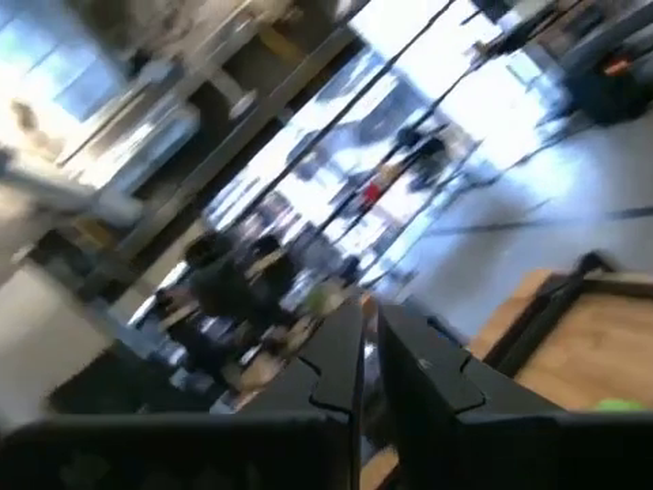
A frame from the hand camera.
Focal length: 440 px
The camera is separated from the surface at column 297, row 136 by 4.01 m.
Out of the surface at column 74, row 120 and the surface at column 400, row 316, closest to the camera is the surface at column 400, row 316.
From the lens, the surface at column 196, row 27 is about 2.93 m away.
In the comparison between the surface at column 173, row 60 and the surface at column 237, row 90, the closer to the camera is the surface at column 173, row 60.
The surface at column 297, row 136 lies at a distance from the surface at column 196, row 27 of about 1.31 m.
Looking through the camera, the surface at column 174, row 166 is about 3.94 m away.
Between the surface at column 173, row 60 and the surface at column 400, row 316, the distance is 3.20 m.
